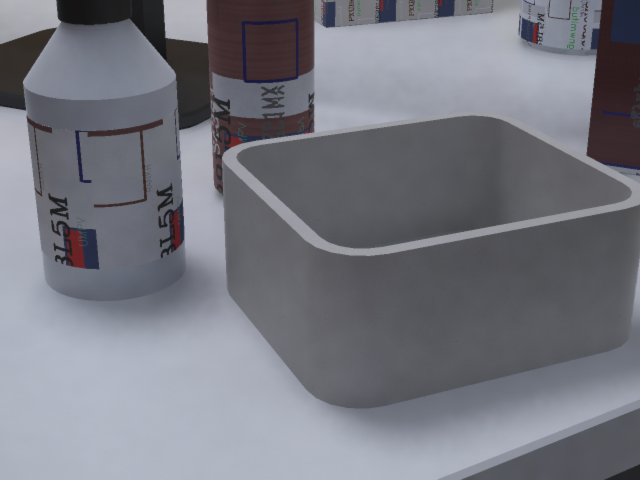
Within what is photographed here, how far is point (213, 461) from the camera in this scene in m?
0.37

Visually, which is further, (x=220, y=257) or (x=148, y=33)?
(x=148, y=33)

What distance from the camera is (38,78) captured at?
455mm

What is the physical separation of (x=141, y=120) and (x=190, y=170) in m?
0.17

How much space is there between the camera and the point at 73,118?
17.64 inches

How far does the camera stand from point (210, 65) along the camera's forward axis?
56.2 centimetres

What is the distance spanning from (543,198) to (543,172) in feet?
0.04

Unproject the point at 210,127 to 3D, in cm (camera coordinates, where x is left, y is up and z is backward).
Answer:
(6.7, 6.9, -69.3)

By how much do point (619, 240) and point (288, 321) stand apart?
12.7 cm

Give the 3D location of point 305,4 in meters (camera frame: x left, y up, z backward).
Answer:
(0.007, 0.113, -0.544)

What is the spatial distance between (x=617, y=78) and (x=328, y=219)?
7.69 inches

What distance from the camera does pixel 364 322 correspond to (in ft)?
1.28

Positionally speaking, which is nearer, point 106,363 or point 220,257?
point 106,363

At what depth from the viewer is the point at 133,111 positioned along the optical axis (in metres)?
0.45

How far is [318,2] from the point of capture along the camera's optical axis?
0.94 meters

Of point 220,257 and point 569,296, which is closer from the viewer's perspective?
point 569,296

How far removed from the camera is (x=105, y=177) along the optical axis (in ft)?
1.50
